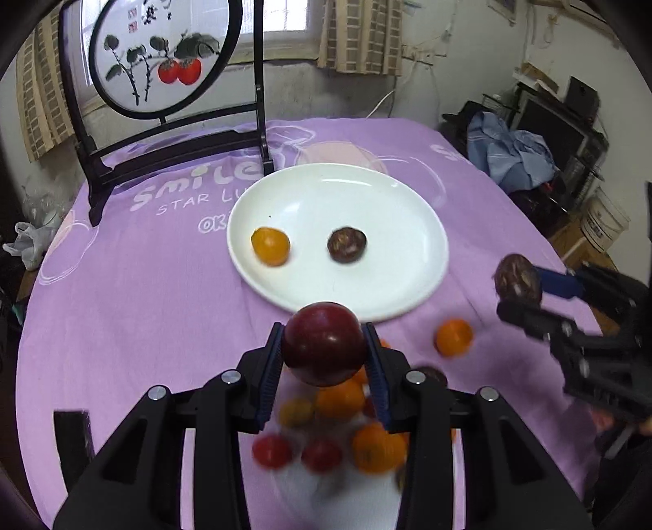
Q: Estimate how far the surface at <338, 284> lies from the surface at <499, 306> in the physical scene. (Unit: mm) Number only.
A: 163
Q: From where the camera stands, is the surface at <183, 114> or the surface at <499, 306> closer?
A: surface at <499, 306>
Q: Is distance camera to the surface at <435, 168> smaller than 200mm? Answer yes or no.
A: No.
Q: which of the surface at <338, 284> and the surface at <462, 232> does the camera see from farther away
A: surface at <462, 232>
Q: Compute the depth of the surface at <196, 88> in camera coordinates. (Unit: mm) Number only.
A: 267
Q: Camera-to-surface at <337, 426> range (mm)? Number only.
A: 178
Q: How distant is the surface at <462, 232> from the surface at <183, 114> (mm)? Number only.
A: 1054
